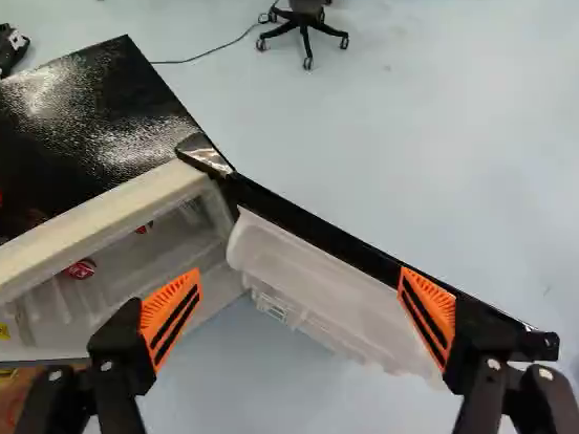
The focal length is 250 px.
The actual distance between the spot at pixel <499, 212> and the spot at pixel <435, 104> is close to 83 centimetres.
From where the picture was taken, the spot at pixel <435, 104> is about 165 centimetres away.
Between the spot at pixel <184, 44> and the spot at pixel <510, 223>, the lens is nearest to the spot at pixel <510, 223>.
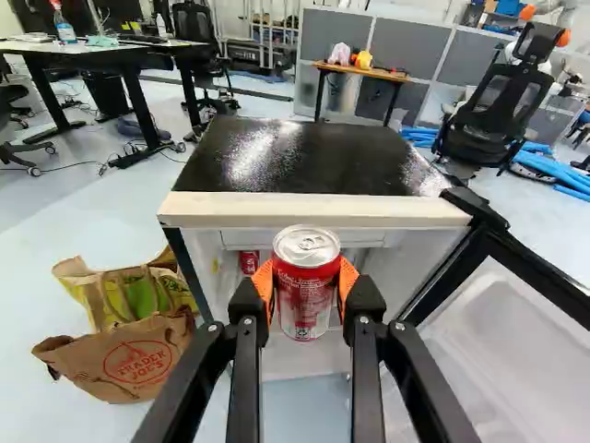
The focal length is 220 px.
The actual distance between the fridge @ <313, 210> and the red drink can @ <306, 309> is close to 15 centimetres.
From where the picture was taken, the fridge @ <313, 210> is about 30 centimetres away.
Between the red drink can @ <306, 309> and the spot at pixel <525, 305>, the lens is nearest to the red drink can @ <306, 309>.
